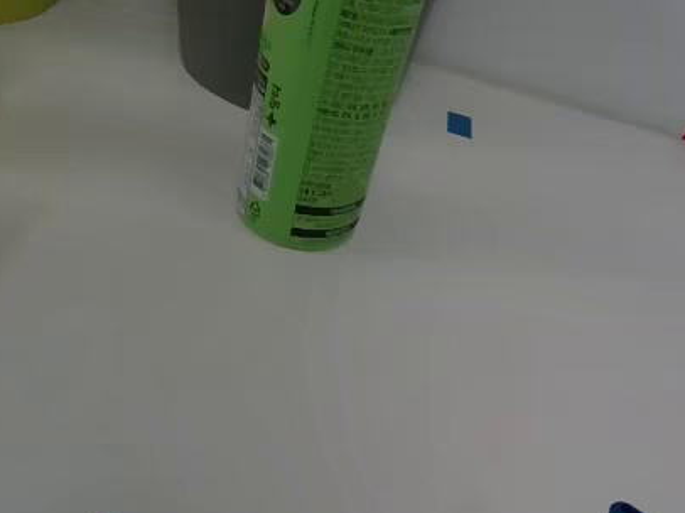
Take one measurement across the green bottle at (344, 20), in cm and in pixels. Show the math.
True size: about 6.1 cm
Opposite edges: (265, 7), (415, 32)
Size in pixels = sqrt((415 - 265)^2 + (32 - 7)^2) = 152 px
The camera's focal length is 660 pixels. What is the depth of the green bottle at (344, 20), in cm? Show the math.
Distance from the camera = focal length * true size / size in pixels = 660 * 6.1 / 152 = 26.5 cm
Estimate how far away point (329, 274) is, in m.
0.32
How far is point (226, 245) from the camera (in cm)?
31.7
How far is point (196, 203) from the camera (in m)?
0.34
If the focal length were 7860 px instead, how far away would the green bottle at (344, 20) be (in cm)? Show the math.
Distance from the camera = focal length * true size / size in pixels = 7860 * 6.1 / 152 = 315.4 cm
